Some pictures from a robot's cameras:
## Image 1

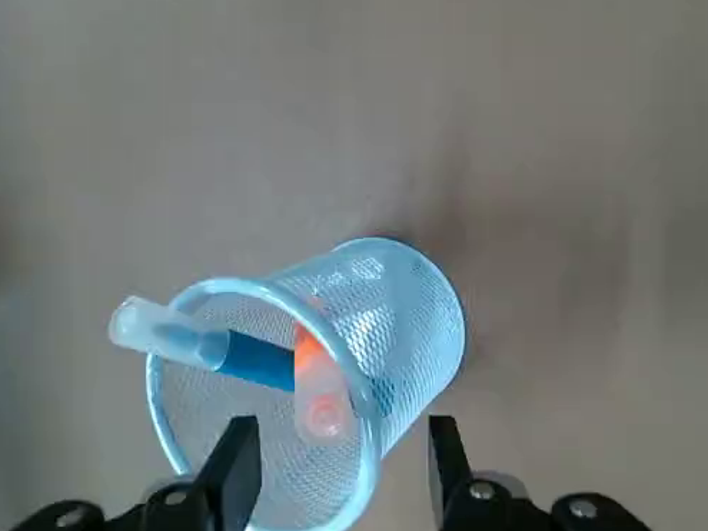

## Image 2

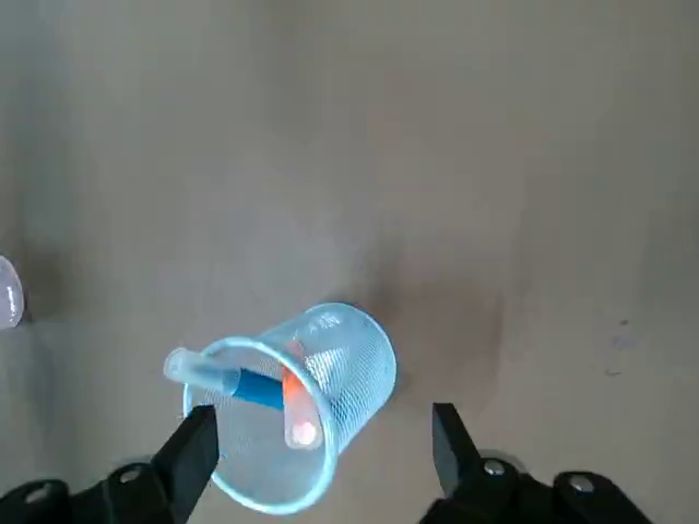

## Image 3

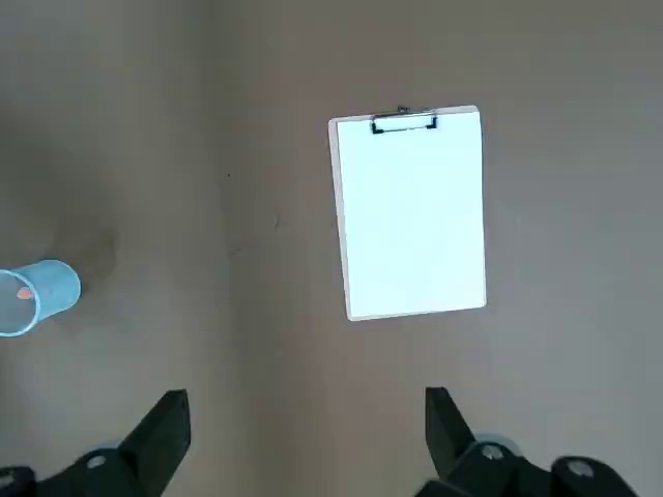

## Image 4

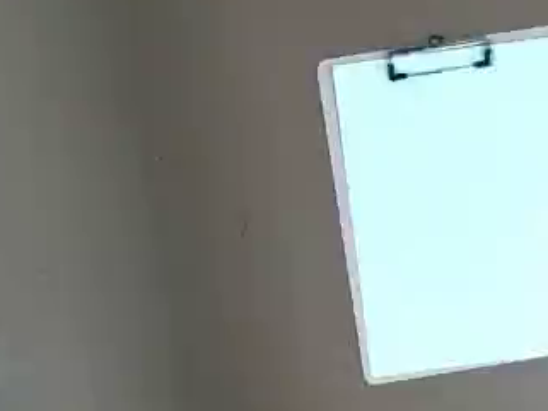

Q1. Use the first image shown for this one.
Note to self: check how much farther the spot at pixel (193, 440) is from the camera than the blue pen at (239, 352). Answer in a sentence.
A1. The depth of the spot at pixel (193, 440) exceeds that of the blue pen at (239, 352) by 0.031 meters.

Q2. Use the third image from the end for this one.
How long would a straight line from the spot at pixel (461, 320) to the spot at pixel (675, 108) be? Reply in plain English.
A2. Straight-line distance, the spot at pixel (461, 320) to the spot at pixel (675, 108): 0.145 meters.

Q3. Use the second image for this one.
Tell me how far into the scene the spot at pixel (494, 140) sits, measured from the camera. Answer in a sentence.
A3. The camera is separated from the spot at pixel (494, 140) by 0.227 meters.

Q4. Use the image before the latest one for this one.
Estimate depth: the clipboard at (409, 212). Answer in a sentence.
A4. The clipboard at (409, 212) lies at roughly 0.608 meters from the camera.

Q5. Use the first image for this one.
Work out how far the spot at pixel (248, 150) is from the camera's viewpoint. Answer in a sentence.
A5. The range from the camera to the spot at pixel (248, 150) is 0.270 meters.

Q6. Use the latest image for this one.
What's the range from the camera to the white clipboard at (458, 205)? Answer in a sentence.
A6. Relative to the camera, the white clipboard at (458, 205) sits at a depth of 0.611 meters.

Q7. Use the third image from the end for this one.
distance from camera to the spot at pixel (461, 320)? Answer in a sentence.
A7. The camera is separated from the spot at pixel (461, 320) by 0.248 meters.

